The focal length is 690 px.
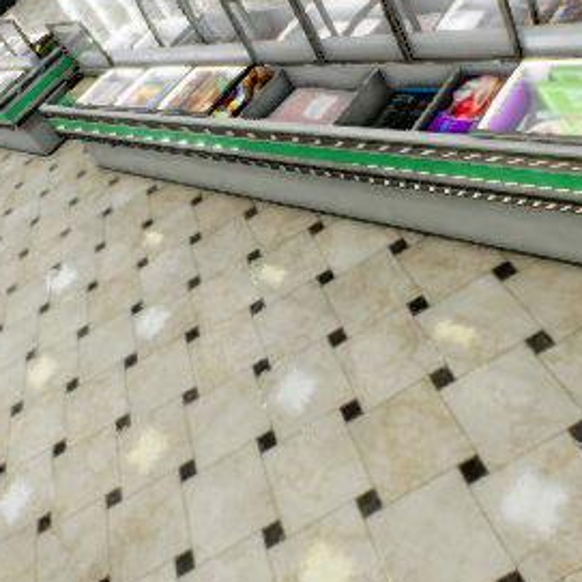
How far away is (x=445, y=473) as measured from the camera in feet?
9.62

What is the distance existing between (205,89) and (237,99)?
0.79ft

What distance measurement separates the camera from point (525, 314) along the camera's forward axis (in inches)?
126

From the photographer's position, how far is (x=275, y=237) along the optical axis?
14.4 feet

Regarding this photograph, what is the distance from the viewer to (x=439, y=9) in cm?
389

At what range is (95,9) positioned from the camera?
1015cm

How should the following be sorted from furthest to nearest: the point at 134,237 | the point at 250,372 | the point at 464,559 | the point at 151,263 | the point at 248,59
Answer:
1. the point at 134,237
2. the point at 151,263
3. the point at 248,59
4. the point at 250,372
5. the point at 464,559

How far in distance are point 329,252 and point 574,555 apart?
6.58 feet

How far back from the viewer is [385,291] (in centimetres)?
367

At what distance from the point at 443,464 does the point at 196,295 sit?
1990 mm

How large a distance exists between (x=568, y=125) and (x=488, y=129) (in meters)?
0.31

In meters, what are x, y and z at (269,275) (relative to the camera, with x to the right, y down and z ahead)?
(-0.14, -0.12, 4.18)

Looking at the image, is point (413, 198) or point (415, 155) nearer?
point (415, 155)

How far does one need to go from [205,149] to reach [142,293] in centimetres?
107

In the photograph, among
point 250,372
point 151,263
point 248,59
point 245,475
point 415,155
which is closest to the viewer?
point 415,155

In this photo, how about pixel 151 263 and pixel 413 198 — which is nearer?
pixel 413 198

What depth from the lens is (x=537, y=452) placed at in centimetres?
282

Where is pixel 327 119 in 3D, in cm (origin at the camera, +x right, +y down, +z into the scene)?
(19, -95, 366)

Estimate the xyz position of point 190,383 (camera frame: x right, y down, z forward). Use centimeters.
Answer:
(-58, 48, 392)

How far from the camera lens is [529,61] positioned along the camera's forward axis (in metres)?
2.95

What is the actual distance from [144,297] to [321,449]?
189cm

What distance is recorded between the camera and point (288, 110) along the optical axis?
3881 millimetres

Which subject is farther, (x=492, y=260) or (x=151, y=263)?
(x=151, y=263)
